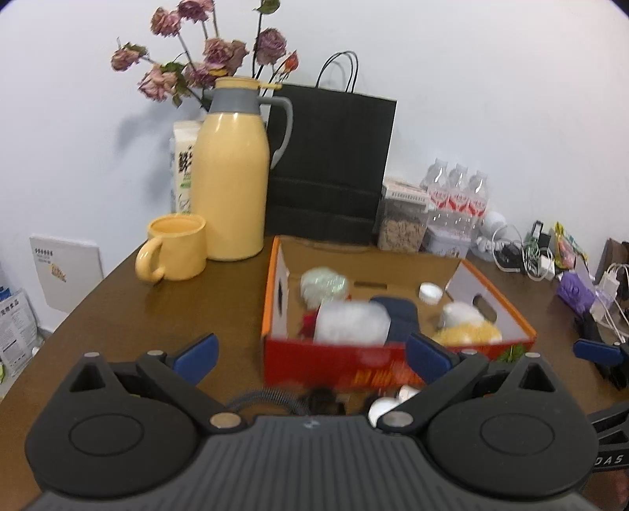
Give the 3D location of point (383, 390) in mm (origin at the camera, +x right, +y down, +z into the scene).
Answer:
(74, 134, 283)

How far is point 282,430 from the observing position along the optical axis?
0.056 meters

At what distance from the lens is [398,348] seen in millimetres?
251

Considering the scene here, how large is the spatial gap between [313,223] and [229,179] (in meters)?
0.229

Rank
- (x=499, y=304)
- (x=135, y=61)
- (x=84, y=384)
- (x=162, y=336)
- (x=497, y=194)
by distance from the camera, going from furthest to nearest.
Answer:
1. (x=497, y=194)
2. (x=135, y=61)
3. (x=499, y=304)
4. (x=162, y=336)
5. (x=84, y=384)

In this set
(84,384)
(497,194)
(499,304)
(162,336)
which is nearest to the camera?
(84,384)

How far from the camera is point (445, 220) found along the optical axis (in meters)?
0.680

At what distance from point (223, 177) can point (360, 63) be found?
43.4 centimetres

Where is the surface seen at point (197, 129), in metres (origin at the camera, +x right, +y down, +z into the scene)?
(-0.220, -0.253, 0.490)

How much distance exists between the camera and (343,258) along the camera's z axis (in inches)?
18.13

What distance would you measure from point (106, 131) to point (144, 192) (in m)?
0.227

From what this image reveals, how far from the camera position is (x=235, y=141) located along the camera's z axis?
0.423 m

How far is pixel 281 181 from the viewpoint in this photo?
0.590m

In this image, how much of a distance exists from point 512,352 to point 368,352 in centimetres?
19.1

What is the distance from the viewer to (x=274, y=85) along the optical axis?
419mm

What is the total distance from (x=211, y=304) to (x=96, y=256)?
0.707m

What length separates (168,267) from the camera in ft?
1.333

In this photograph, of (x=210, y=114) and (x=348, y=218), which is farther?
(x=348, y=218)

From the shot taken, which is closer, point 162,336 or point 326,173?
point 162,336

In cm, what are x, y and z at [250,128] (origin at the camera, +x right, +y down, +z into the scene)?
(-10.1, -21.6, 43.3)

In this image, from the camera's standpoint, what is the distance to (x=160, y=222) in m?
0.436

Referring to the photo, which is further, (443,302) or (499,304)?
(443,302)

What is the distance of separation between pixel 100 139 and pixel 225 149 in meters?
0.546
